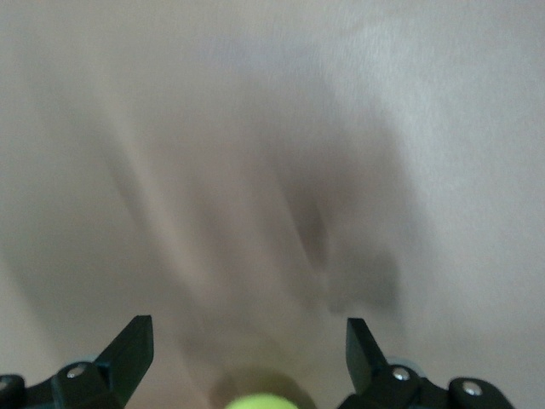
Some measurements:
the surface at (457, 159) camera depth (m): 0.149
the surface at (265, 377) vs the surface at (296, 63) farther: surface at (265, 377)
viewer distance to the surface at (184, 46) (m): 0.160
